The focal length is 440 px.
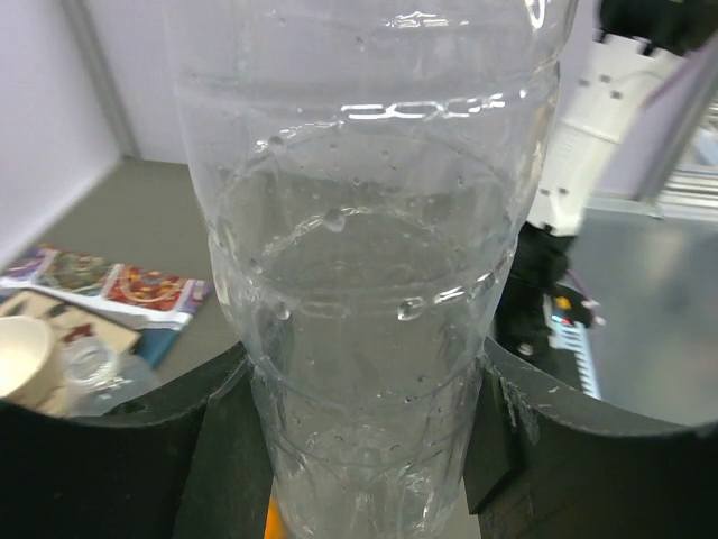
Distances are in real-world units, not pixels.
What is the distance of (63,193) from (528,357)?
81.8cm

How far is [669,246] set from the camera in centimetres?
71.0

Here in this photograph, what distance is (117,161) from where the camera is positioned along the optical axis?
2.921 ft

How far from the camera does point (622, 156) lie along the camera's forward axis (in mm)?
755

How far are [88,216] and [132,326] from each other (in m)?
0.301

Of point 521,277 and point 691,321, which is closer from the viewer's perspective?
point 521,277

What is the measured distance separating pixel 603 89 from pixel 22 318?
644 millimetres

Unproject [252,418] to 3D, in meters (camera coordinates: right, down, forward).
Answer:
(-0.027, 0.036, 0.106)

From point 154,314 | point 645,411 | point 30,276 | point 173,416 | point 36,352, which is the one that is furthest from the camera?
point 30,276

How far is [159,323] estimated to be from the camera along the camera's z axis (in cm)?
56.7

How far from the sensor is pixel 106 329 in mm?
542

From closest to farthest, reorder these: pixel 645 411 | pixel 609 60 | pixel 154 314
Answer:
pixel 609 60 < pixel 645 411 < pixel 154 314

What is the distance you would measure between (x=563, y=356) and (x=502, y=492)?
19.96 inches

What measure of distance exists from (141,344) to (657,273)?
29.14 inches

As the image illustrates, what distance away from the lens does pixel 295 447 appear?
112 mm

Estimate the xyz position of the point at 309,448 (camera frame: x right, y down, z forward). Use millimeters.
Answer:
(-14, 45, 111)

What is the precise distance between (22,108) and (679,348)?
40.03 inches

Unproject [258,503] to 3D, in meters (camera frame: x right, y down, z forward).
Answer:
(-0.027, 0.059, 0.110)

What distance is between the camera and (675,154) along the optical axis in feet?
2.379

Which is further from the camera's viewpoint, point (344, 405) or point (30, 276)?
point (30, 276)

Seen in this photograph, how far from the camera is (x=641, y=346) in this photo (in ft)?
1.849

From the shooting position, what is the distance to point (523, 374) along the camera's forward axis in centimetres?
9.5
